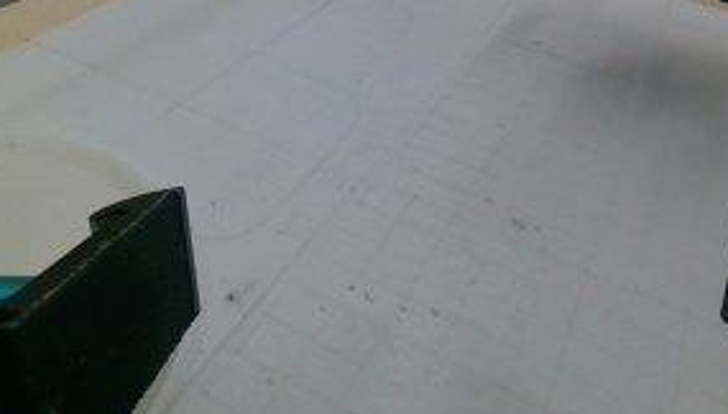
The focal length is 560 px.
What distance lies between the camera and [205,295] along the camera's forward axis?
0.247 metres

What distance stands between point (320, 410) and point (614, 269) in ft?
0.519

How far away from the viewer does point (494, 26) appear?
0.441 meters

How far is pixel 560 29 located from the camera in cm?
44.8

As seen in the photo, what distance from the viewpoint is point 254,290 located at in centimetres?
25.1

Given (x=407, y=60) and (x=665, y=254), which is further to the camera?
(x=407, y=60)

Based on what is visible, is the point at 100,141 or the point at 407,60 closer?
the point at 100,141

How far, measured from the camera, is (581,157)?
0.331 meters

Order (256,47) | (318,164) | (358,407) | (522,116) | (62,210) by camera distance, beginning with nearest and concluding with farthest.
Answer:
(358,407) < (62,210) < (318,164) < (522,116) < (256,47)

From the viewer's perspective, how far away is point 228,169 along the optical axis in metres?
0.304

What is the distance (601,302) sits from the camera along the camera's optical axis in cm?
25.5

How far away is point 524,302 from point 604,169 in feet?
0.394

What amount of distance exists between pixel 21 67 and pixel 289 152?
186mm

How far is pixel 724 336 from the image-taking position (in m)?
0.245

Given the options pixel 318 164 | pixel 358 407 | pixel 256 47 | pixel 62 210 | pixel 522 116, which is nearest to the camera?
pixel 358 407

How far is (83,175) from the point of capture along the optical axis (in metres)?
0.279

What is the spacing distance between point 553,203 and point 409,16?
0.218 meters

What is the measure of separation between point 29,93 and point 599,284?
13.28 inches

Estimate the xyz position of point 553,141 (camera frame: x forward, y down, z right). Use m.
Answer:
(0.339, -0.041, 0.119)

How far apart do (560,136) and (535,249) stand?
102 mm

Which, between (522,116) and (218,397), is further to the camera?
(522,116)

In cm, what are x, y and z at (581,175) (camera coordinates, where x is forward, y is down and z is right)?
(31.9, -1.9, 12.9)

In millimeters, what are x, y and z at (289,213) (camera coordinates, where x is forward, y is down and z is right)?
(284, 3, -37)
